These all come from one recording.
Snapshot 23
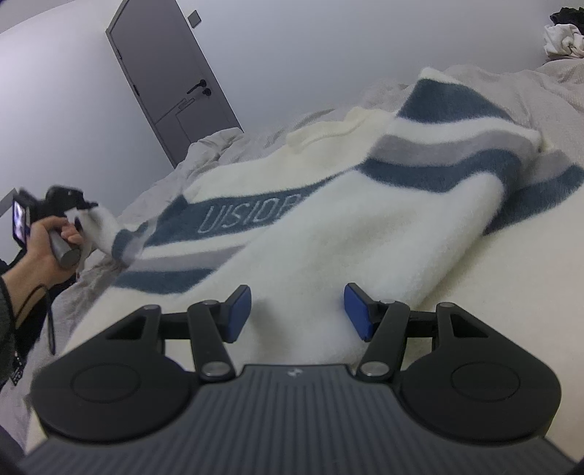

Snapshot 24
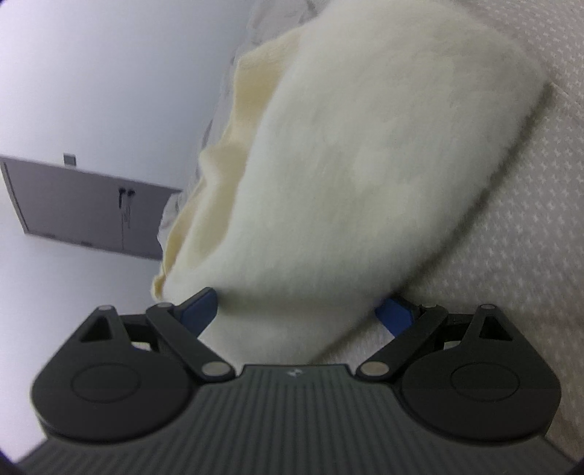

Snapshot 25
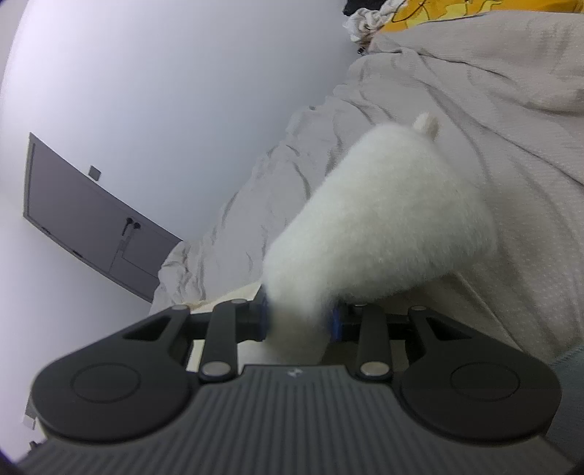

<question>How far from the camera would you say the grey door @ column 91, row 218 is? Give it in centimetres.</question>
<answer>roughly 152 cm</answer>
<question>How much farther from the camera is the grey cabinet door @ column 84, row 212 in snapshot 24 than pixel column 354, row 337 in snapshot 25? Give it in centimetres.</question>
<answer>137 cm</answer>
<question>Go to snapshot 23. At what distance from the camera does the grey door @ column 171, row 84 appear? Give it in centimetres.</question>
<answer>roughly 147 cm</answer>
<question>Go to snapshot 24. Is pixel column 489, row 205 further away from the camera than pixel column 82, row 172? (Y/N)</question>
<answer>N</answer>
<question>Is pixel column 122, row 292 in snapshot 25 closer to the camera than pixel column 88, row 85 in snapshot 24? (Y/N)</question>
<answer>N</answer>
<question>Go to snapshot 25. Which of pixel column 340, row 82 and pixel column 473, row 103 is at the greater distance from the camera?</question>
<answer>pixel column 340, row 82</answer>
